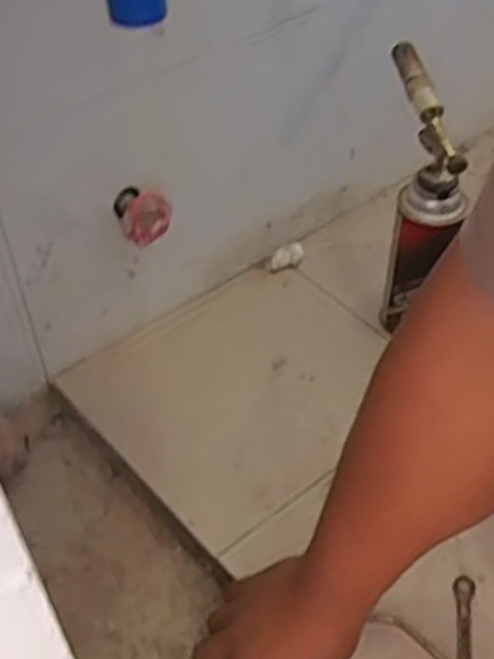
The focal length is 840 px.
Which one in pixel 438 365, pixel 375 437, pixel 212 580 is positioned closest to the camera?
pixel 438 365

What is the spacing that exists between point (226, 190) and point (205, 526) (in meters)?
0.349

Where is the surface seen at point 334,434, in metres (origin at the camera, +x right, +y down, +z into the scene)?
(0.086, 0.104, 0.827)

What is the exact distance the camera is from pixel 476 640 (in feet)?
2.104

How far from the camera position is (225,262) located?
0.930 m

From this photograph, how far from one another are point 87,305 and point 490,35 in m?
0.578

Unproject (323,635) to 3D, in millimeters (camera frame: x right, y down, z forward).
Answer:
(49, 195, 529)

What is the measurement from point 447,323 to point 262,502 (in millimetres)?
382

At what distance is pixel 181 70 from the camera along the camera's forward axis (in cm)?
72.9

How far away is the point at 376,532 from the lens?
471 mm

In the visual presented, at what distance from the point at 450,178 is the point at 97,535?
0.455 meters

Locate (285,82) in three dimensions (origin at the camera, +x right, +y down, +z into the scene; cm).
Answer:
(3.9, -24.7, 85.2)

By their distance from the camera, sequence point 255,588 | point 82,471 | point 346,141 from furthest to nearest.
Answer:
point 346,141, point 82,471, point 255,588

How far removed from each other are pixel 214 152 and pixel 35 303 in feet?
0.743

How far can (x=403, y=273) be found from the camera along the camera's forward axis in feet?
2.715

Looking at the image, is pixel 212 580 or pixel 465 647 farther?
pixel 212 580

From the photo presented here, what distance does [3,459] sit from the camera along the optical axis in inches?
30.34

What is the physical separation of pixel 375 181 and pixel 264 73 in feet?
0.850

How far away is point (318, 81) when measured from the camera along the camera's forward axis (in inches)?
34.98

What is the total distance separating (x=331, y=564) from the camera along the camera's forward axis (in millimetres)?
509

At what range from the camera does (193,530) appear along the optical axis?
28.45 inches

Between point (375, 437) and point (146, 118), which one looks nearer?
point (375, 437)

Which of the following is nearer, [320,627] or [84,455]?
[320,627]
